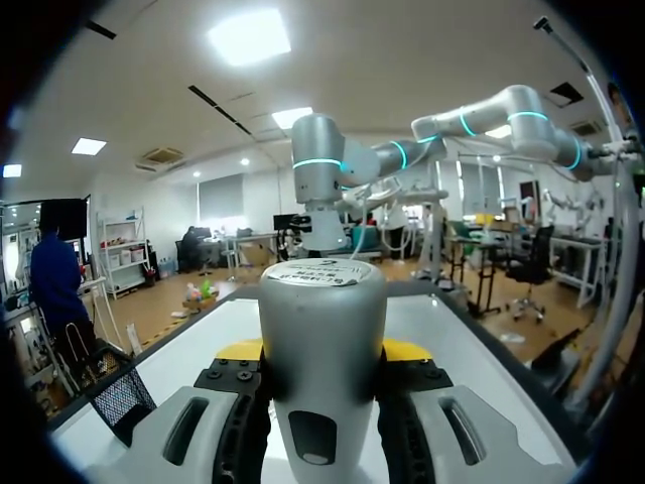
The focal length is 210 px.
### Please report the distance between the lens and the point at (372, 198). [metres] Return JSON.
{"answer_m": 1.50}

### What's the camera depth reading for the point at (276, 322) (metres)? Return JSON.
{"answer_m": 0.07}

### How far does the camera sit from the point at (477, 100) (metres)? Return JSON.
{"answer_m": 1.85}

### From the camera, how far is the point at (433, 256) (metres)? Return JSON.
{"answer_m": 2.02}

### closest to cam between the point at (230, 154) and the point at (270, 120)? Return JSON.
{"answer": "point at (270, 120)"}

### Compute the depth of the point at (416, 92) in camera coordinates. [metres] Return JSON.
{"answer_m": 2.04}

